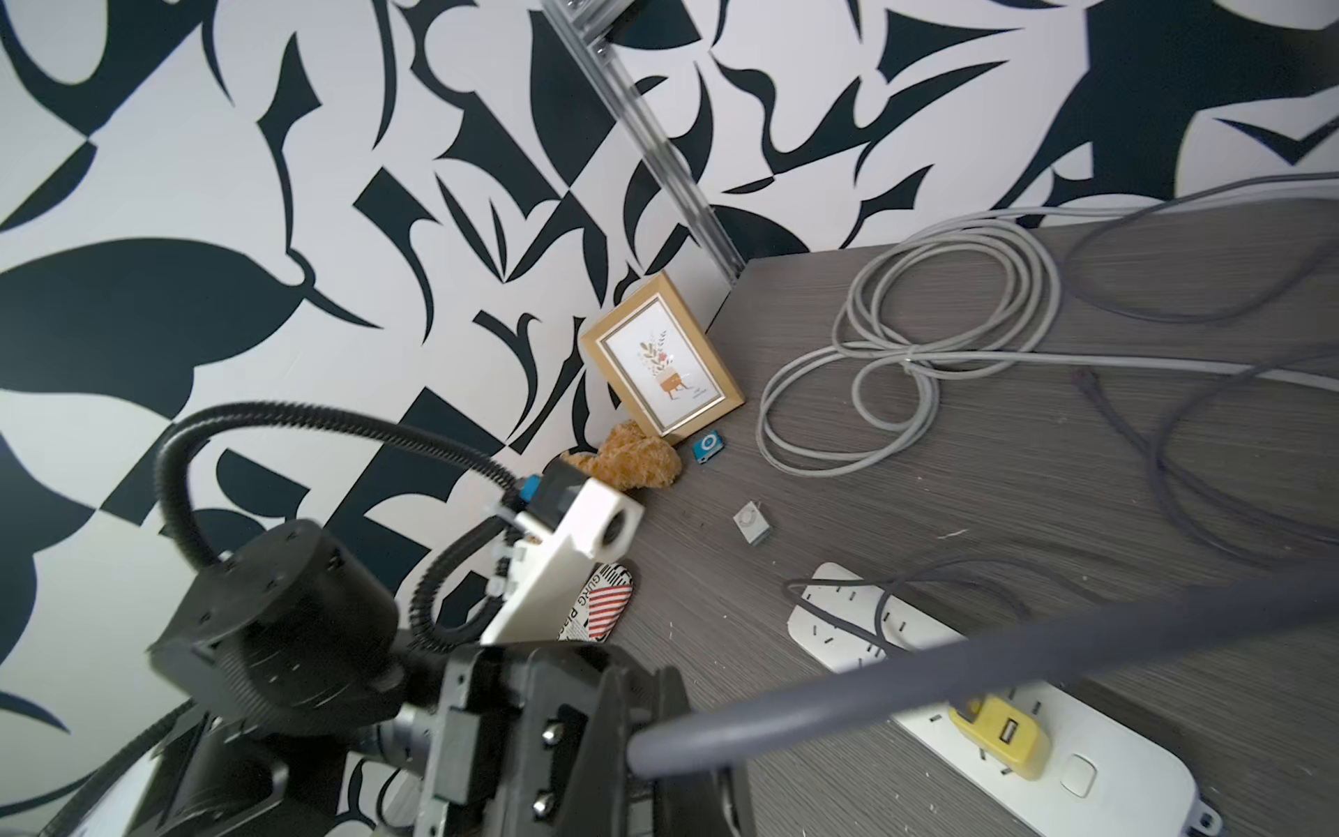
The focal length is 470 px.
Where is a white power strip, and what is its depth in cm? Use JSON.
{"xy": [1141, 797], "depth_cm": 24.7}
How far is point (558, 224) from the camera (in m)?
0.667
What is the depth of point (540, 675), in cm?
17.8
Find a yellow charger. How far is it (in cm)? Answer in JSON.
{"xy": [997, 725], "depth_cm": 26.2}
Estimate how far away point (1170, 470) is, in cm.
32.5
